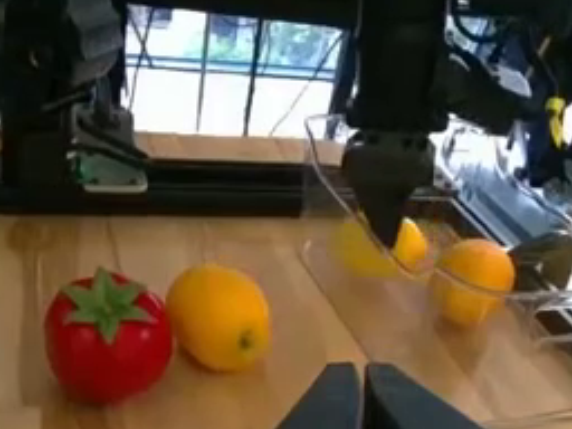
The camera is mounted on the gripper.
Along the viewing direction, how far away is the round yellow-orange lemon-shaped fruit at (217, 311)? It's about 42.5 cm away.
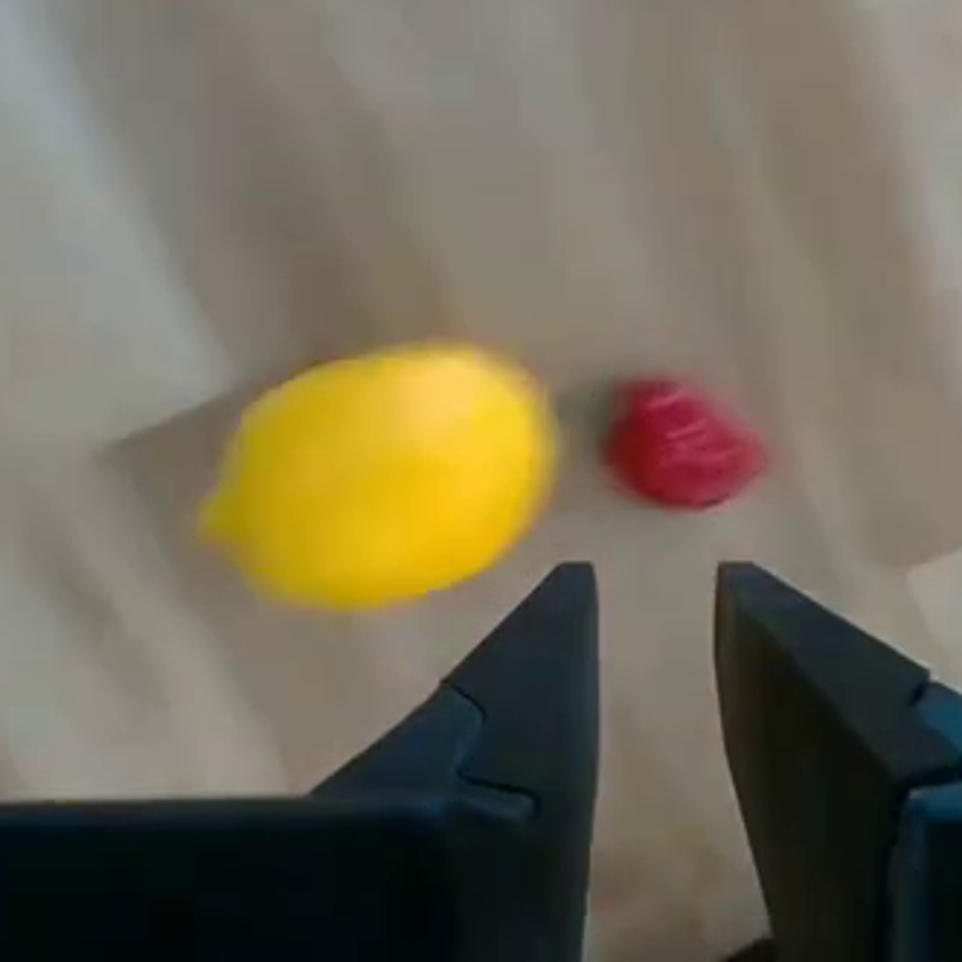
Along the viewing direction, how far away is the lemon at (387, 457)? It's about 17.6 cm away.
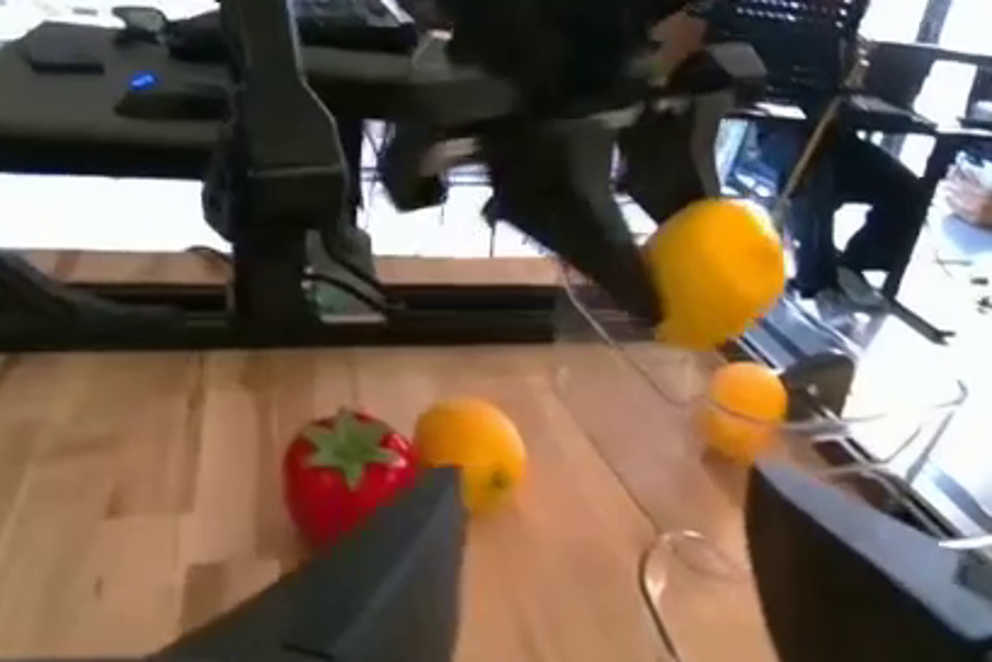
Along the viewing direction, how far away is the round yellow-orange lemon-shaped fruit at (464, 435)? It's about 43.3 cm away.
